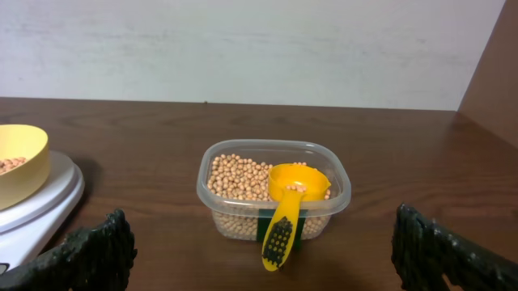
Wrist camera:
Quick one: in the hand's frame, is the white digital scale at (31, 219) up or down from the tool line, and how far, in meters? down by 0.109 meters
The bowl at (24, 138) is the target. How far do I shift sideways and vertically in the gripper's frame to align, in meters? left by 0.276 meters and down by 0.051 meters
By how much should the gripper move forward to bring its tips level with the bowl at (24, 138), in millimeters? 209 millimeters
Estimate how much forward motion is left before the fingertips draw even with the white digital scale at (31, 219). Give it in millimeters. 136 millimeters
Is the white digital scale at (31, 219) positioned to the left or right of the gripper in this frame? left
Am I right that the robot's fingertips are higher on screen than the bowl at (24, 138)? no
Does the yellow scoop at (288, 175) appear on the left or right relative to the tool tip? right
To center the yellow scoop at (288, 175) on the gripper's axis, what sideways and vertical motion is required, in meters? right by 0.036 meters and down by 0.089 meters
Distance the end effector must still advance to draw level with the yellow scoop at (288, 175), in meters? 0.192 meters
